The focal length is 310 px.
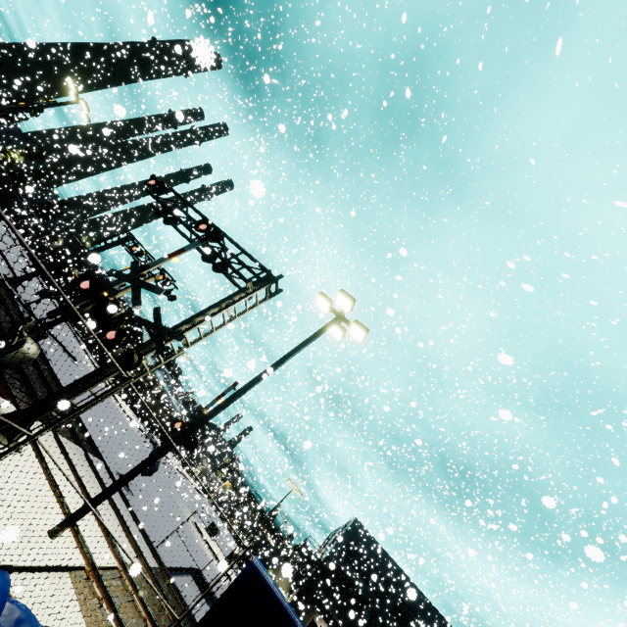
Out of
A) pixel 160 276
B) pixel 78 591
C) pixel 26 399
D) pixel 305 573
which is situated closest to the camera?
pixel 78 591

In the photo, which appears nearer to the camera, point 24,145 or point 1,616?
point 1,616

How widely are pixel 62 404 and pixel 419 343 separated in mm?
6984

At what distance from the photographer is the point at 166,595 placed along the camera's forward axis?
11.4m

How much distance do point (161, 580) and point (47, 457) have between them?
664 centimetres

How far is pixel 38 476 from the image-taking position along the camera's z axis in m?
8.25

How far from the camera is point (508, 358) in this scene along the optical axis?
3.16 m

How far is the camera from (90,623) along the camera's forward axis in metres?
6.59

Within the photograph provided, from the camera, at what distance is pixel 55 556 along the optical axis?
6684 millimetres

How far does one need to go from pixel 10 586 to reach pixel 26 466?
399 centimetres

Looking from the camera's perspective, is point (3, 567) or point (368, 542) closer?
point (3, 567)

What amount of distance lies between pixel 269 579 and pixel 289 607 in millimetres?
607

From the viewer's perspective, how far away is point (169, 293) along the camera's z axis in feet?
79.9

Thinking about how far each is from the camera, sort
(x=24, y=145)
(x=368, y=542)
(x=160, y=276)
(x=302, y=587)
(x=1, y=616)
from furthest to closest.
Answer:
(x=24, y=145) > (x=368, y=542) > (x=302, y=587) > (x=160, y=276) > (x=1, y=616)

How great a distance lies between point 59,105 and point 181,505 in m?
36.6

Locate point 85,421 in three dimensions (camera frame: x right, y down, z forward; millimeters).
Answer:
(-13237, 6291, 18219)

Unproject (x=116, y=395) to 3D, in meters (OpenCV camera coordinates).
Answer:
(-25.74, 10.67, 40.88)

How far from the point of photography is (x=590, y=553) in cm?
369

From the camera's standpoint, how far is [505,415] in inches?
115

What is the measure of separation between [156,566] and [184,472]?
2665 inches

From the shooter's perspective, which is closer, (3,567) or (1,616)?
(1,616)

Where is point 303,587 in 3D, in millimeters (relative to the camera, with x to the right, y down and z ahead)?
(-1226, 32645, 37375)

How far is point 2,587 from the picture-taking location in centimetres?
448
